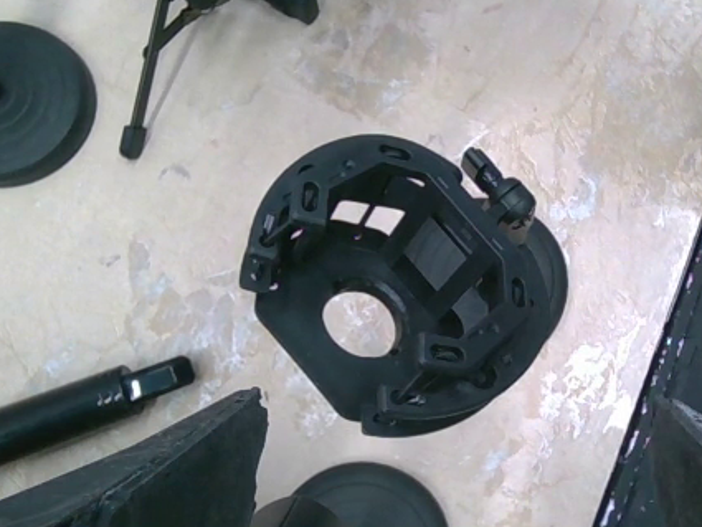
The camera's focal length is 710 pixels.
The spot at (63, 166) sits 50.8 cm from the camera.
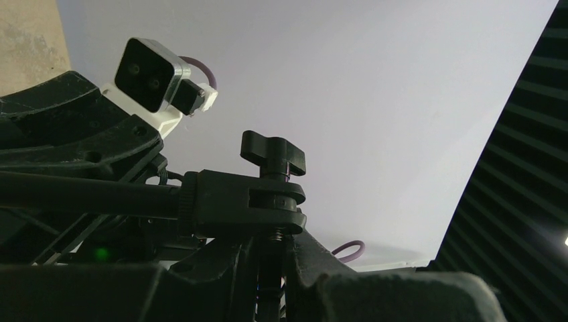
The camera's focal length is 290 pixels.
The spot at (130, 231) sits 18.2 cm from the camera.
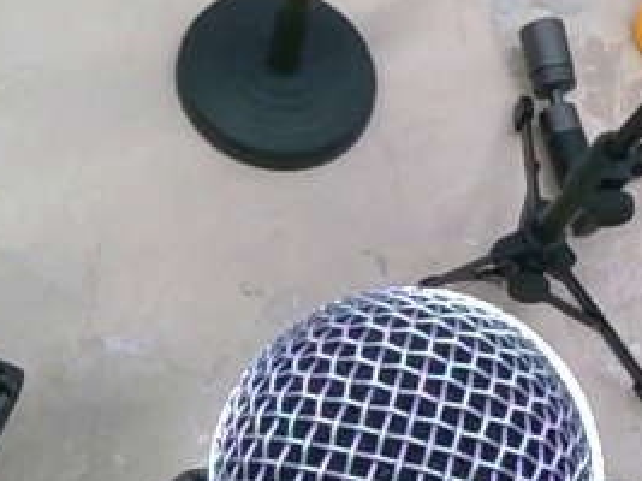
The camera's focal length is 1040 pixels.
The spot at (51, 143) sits 56.2 cm from the camera.
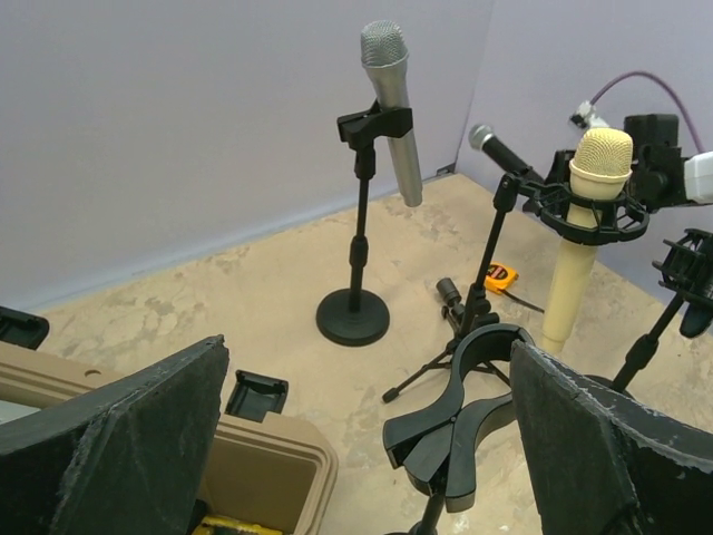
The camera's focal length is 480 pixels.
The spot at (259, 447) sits 38.8 cm from the camera.
